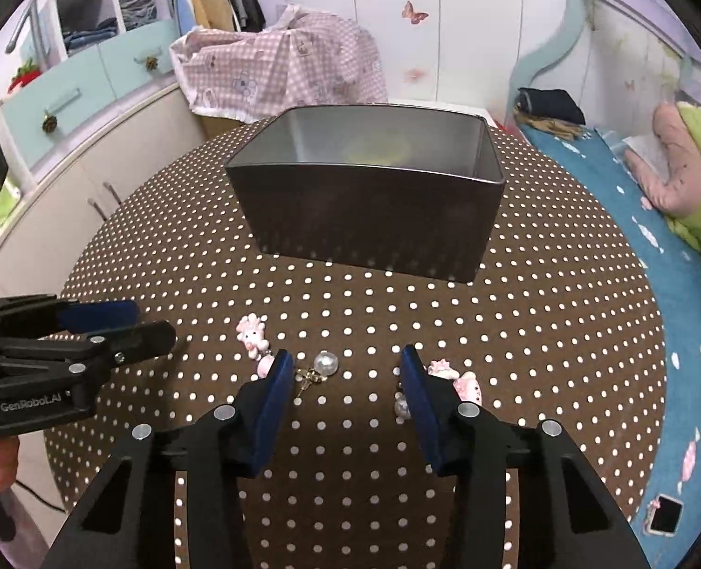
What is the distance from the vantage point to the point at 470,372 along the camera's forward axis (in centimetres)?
12.4

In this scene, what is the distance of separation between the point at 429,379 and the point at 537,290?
10.9 centimetres

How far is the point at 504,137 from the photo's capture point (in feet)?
0.92

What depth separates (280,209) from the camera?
0.15 m

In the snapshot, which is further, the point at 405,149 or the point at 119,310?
the point at 405,149

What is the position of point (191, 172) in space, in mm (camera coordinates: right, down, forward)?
(-187, -133, 286)

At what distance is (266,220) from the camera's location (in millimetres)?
162

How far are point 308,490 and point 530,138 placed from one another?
132.6 cm

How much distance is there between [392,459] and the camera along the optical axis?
0.348 ft

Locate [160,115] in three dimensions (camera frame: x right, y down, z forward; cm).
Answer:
(-61.2, -55.4, 66.3)

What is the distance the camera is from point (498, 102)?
3.704ft

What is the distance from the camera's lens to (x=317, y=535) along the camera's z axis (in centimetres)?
8.6

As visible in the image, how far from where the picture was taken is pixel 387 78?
1.19 meters

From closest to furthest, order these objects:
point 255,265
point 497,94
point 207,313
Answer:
1. point 207,313
2. point 255,265
3. point 497,94

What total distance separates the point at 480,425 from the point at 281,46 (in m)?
0.89

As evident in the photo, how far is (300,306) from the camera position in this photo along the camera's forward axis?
0.16m

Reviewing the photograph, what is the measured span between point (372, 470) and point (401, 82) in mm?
1571

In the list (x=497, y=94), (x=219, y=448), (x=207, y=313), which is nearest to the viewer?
(x=219, y=448)

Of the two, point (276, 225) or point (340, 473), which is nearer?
point (340, 473)

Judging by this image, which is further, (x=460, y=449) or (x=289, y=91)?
(x=289, y=91)

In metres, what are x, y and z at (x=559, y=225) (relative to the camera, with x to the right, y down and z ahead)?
(0.167, -0.048, 0.183)

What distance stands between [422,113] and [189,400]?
8.94 inches

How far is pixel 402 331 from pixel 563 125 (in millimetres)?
1375
